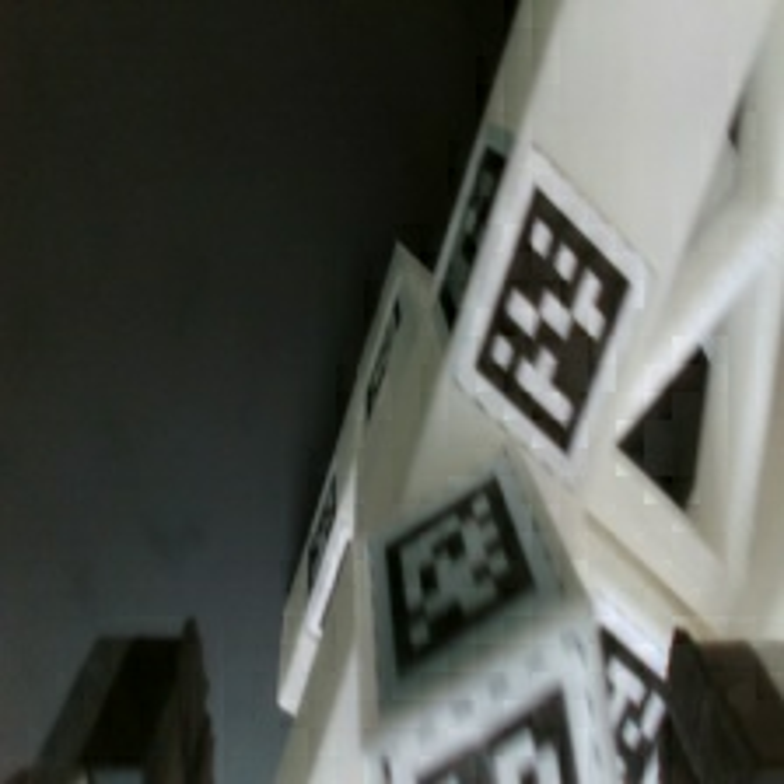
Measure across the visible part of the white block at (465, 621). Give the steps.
True size ≈ 3.1 cm
Endpoints: (372, 621), (593, 621)
Apparent size = 593 - 372 = 221 px
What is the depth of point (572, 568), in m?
0.075
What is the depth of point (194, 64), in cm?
18.0
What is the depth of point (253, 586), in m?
0.211
